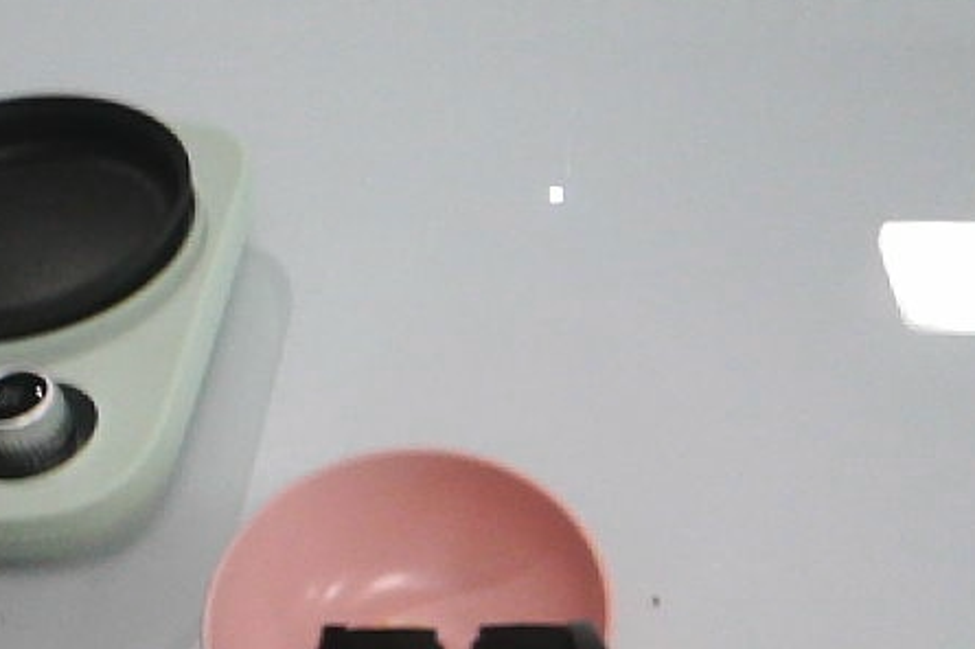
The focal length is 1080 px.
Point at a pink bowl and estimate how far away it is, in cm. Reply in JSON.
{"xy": [441, 540], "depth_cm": 41.0}
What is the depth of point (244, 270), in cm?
56.1
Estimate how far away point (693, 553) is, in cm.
43.5
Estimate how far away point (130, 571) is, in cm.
43.9
